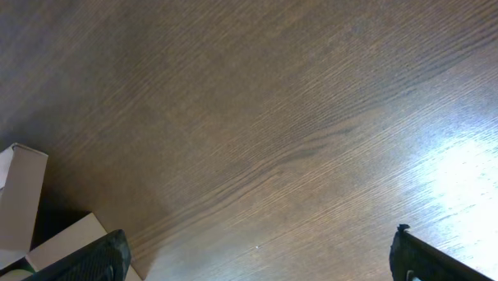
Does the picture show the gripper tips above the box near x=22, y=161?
no
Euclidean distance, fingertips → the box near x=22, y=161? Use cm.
39.8 cm
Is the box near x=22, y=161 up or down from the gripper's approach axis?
down
